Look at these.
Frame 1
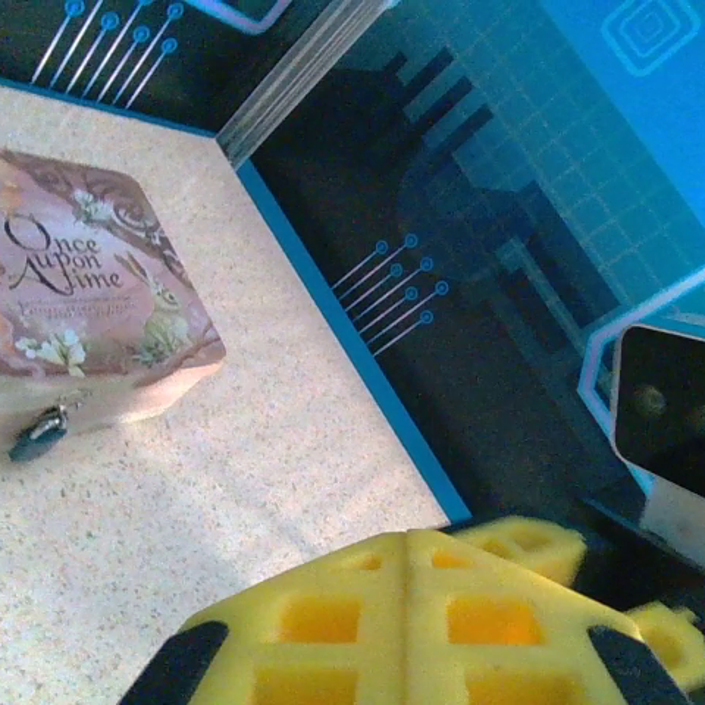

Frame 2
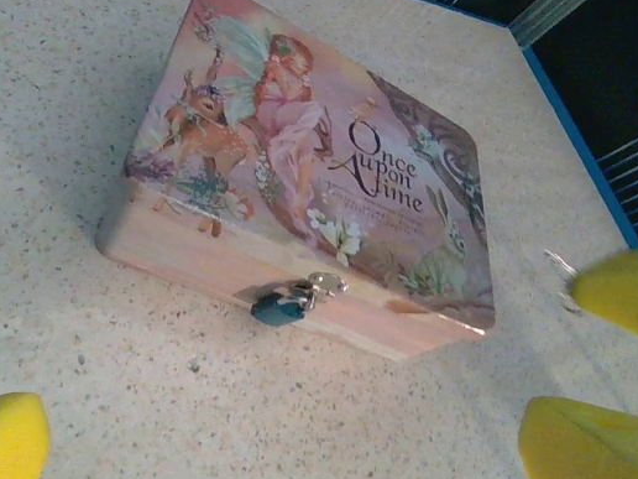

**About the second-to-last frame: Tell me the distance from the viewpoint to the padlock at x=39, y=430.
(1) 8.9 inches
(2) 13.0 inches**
2

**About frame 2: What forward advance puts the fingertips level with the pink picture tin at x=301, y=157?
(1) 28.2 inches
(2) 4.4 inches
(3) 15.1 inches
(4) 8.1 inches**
4

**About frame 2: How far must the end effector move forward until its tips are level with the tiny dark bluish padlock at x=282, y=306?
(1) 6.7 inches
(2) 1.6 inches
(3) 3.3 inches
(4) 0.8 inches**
1

